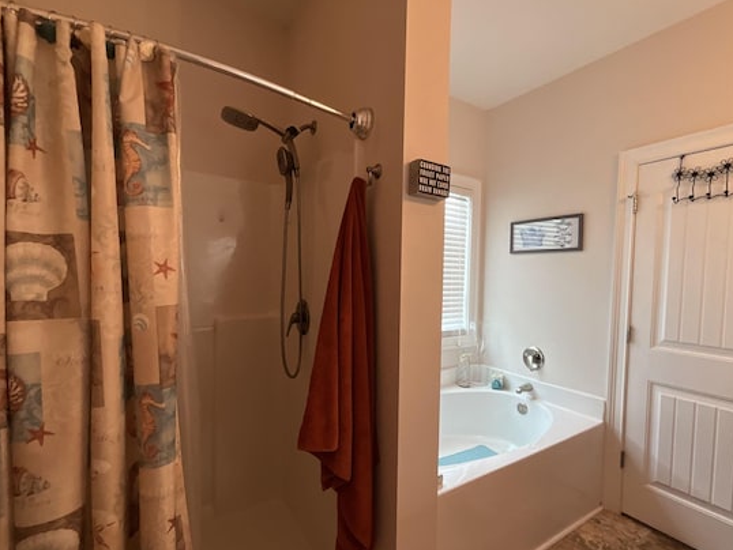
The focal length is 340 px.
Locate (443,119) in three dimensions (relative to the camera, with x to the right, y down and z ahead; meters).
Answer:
(0.26, -0.51, 1.14)

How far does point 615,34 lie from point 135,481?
2919mm

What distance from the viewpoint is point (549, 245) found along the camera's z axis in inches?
91.0

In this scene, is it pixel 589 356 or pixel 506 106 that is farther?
pixel 506 106

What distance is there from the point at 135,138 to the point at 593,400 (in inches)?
99.9

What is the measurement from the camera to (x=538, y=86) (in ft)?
7.90

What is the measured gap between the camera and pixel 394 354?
107cm

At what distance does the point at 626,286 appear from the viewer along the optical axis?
191 centimetres

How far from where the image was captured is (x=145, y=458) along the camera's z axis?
0.89 meters

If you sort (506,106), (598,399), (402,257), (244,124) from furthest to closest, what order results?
(506,106)
(598,399)
(244,124)
(402,257)

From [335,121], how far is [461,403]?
6.69ft

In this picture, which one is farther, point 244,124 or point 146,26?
point 146,26

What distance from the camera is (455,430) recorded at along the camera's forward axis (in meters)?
2.42

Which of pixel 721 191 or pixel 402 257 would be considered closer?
pixel 402 257

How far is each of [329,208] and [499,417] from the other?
1.97m

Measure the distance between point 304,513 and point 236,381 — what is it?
721mm

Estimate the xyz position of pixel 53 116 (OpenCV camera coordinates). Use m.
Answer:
(-0.74, -0.37, 0.89)

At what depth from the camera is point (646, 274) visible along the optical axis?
6.00ft

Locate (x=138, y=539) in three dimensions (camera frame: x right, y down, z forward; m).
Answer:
(-0.62, 0.73, 0.95)

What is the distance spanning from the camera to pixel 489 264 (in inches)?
108

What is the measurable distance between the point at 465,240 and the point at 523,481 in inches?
69.1

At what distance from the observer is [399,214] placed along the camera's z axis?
1065mm

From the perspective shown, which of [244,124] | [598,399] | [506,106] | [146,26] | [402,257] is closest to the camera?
[402,257]
